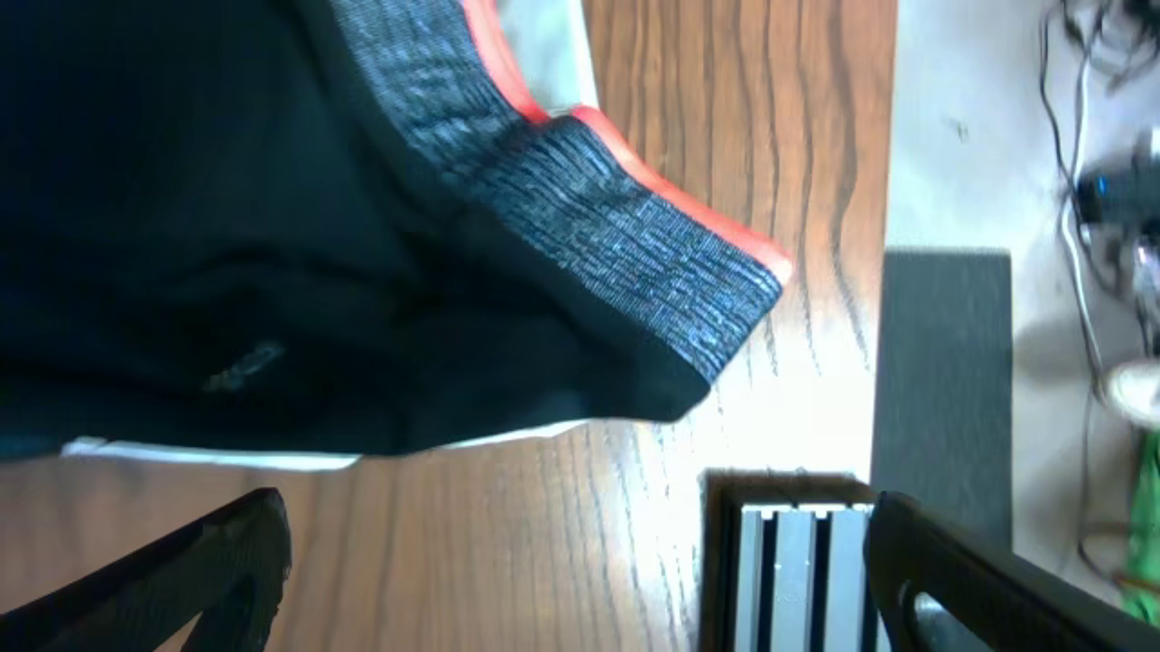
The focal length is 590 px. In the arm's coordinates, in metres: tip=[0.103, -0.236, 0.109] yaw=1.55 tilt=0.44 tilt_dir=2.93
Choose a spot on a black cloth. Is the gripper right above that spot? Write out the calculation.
Black cloth: pixel (336, 263)
Spot straight below the gripper: (551, 438)
Error right in the image ~ -0.065 m
Error up in the image ~ 0.053 m
Image right, in the arm's axes = (cos(yaw), sin(yaw)) = (cos(1.55), sin(1.55)) = (0.021, 1.000)
Image up, in the arm's axes = (-sin(yaw), cos(yaw)) = (-1.000, 0.021)
Move = error right * image right + error up * image up = -0.065 * (0.021, 1.000) + 0.053 * (-1.000, 0.021) = (-0.054, -0.064) m
New position = tip + move = (0.103, -0.236) + (-0.054, -0.064) = (0.049, -0.300) m
Length of the move = sqrt((-0.054)**2 + (-0.064)**2) = 0.084 m
Lined up (within 0.02 m)? 0.084 >= 0.02, so no
